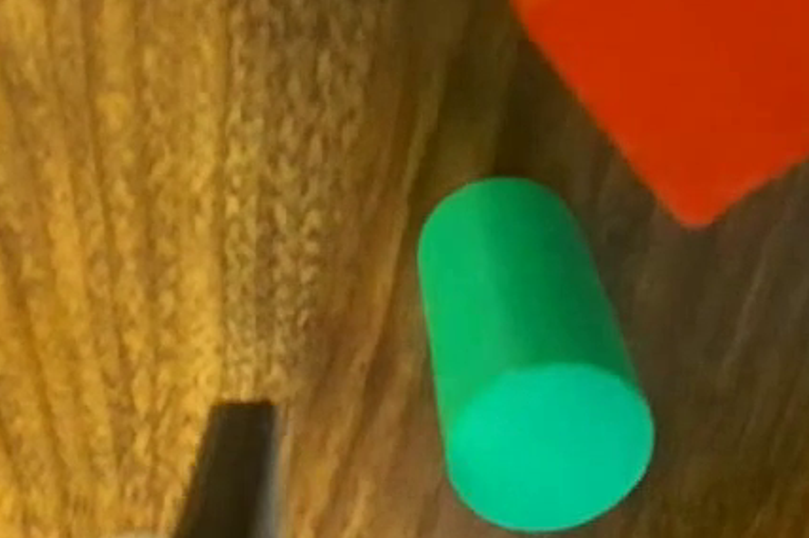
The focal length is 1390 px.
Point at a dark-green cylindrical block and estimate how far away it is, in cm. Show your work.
Location: (540, 406)
Edges: (433, 368), (623, 339)
Size in the image = sqrt((623 - 433)^2 + (368 - 339)^2) = 192 px
Actual size: about 2.7 cm
Depth = focal length * actual size / size in the image = 1390 * 2.7 / 192 = 19.5 cm
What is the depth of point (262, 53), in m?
0.222
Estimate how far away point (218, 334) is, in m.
0.248
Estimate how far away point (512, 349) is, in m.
0.186
